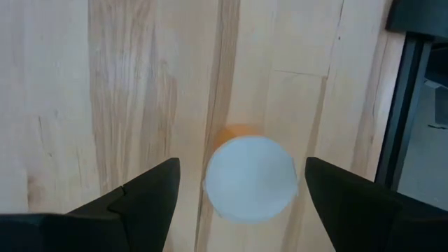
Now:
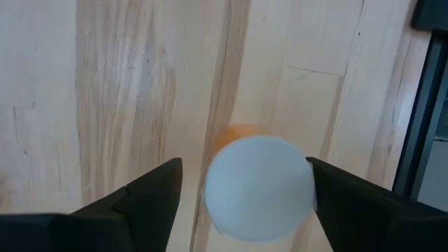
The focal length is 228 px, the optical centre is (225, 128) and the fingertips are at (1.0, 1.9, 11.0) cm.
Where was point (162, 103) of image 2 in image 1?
[166, 108]
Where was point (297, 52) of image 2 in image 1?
[284, 57]
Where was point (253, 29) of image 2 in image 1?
[243, 38]
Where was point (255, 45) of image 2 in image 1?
[246, 53]
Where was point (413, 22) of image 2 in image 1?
[387, 25]
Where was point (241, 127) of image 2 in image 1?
[236, 126]
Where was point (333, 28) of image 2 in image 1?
[315, 34]
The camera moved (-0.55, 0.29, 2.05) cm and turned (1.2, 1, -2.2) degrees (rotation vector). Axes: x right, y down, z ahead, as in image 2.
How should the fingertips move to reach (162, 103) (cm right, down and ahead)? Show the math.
Match in image 1: (166, 108)
Lens distortion: small
Without the rotation = (166, 108) rotated by (-1.2, -1, 2.2) degrees = (163, 110)
Parallax in y = 110 - 103 = 7 px, too small to triangulate
Depth by eye ≈ 14.9 cm
Right of the camera = (x - centre x) * depth / focal length = (162 - 225) * 14.9 / 228 = -4.1 cm
Down from the camera = (y - centre y) * depth / focal length = (103 - 128) * 14.9 / 228 = -1.6 cm
From the fingertips = (right, down, depth) - fingertips = (-4.1, -1.6, 14.9) - (1.0, 1.9, 11.0) = (-5.1, -3.5, 3.9) cm
Between the fingers? no
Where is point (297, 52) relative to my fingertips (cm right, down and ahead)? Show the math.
Match in image 1: (284, 57)
Lens distortion: small
Without the rotation = (284, 57) rotated by (-1.2, -1, 2.2) degrees = (282, 65)
Parallax in x = 282 - 297 = -15 px
Pixels from centre = 282 - 225 = 57 px
Depth = (focal length * move right - pixels from centre * move ahead) / parallax = (228 * (-0.55) - 57 * 2.05) / (-15) = (-125.4 - 116.85) / (-15) = -242.25 / (-15) = 16.1 cm
Right of the camera = (x - centre x) * depth / focal length = (297 - 225) * 16.1 / 228 = 5.1 cm
Down from the camera = (y - centre y) * depth / focal length = (52 - 128) * 16.1 / 228 = -5.4 cm
From the fingertips = (right, down, depth) - fingertips = (5.1, -5.4, 16.1) - (1.0, 1.9, 11.0) = (4.1, -7.3, 5.1) cm
Between the fingers? no
